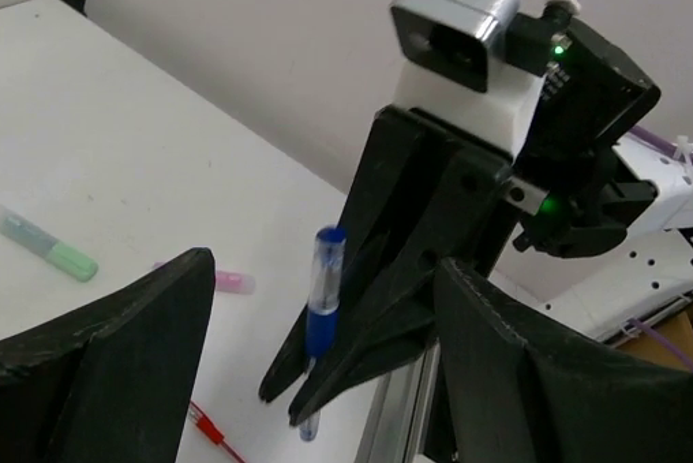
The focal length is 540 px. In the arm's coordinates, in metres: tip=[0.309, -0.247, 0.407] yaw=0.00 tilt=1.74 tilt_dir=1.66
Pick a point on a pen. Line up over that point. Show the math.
Pen: at (321, 302)
Where the gripper would land: below the picture
Error right in the picture ≈ 0.016 m
Error up in the picture ≈ 0.018 m
Picture right, in the arm's axes = (cos(yaw), sin(yaw)) = (cos(0.00), sin(0.00)) = (1.000, 0.000)
Picture up, in the arm's axes = (-sin(yaw), cos(yaw)) = (0.000, 1.000)
Move = error right × picture right + error up × picture up = 0.016 × (1.000, 0.000) + 0.018 × (0.000, 1.000) = (0.016, 0.018) m
Target = tip + move = (0.309, -0.247) + (0.016, 0.018) = (0.325, -0.229) m
Length of the move = √(0.016² + 0.018²) = 0.024 m
Lined up before the move (within 0.02 m)? 0.024 ≥ 0.02, so no
